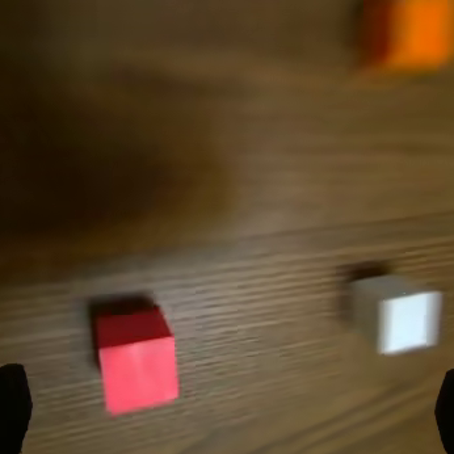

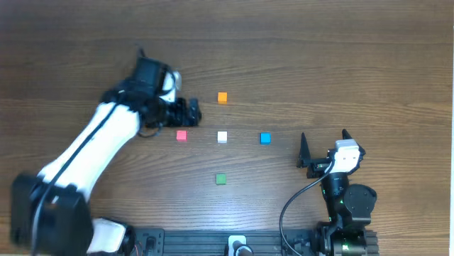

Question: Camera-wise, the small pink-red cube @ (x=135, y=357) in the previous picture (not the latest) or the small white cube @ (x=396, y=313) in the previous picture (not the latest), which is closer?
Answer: the small pink-red cube

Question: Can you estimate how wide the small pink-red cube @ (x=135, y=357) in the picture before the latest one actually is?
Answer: 2.5 centimetres

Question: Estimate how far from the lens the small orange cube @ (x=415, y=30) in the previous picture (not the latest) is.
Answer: 15.4 centimetres

